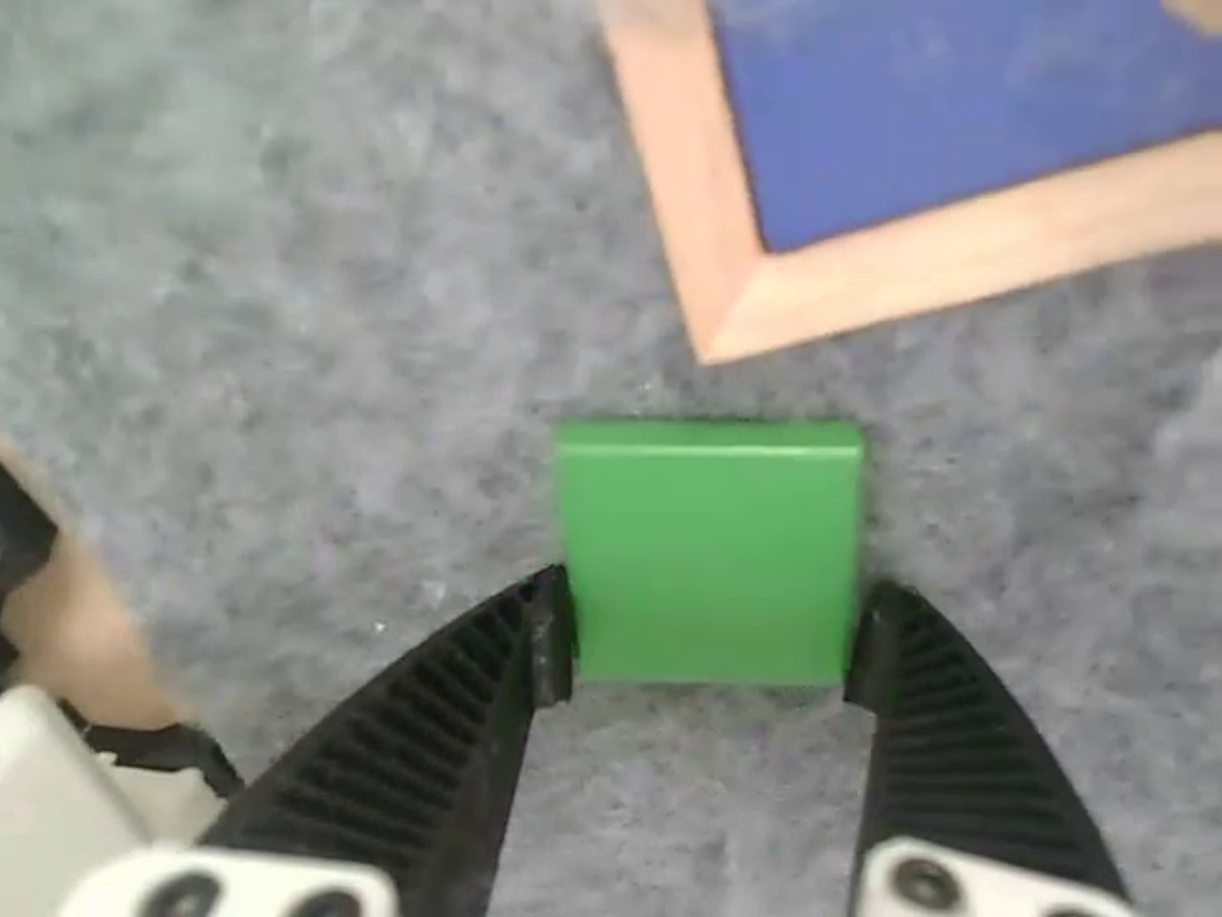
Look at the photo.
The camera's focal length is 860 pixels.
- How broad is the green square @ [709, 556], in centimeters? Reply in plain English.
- A grasp on the green square @ [709, 556] requires a jaw opening of about 4.0 cm.
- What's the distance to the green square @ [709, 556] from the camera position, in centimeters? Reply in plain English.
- The green square @ [709, 556] is at a depth of 11.9 cm.
